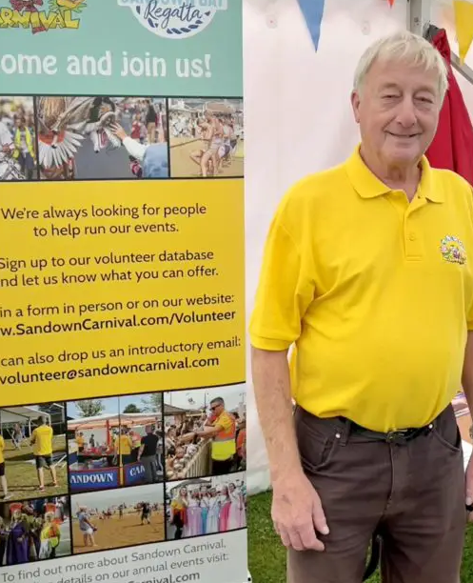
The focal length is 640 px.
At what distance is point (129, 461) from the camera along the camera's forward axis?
195cm

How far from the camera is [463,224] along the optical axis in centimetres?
125

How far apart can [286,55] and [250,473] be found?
69.9 inches

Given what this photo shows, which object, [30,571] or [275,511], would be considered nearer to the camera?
[275,511]

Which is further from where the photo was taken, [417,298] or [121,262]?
[121,262]

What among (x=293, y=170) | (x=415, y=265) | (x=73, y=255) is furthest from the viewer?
(x=293, y=170)

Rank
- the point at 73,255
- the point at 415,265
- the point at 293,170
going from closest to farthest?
the point at 415,265 < the point at 73,255 < the point at 293,170

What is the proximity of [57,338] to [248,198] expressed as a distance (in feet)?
3.49

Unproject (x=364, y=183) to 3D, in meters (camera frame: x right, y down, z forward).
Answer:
(0.23, -0.20, 1.17)

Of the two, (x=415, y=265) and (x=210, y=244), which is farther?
(x=210, y=244)

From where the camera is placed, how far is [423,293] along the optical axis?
116 centimetres

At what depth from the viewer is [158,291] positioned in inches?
73.3

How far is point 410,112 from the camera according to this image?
3.65ft

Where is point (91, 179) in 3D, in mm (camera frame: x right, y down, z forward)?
(-397, -307, 1747)

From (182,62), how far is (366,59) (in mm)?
755

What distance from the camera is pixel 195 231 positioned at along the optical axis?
186 cm

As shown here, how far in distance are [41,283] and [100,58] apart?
632 millimetres

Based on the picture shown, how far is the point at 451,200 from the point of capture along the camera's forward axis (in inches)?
49.1

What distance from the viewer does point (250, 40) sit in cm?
243

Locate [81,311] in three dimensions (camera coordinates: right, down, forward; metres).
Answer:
(-0.44, 0.06, 1.81)

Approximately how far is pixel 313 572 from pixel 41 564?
3.34ft

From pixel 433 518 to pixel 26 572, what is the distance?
1.25 meters

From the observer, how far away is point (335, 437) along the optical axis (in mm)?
1199
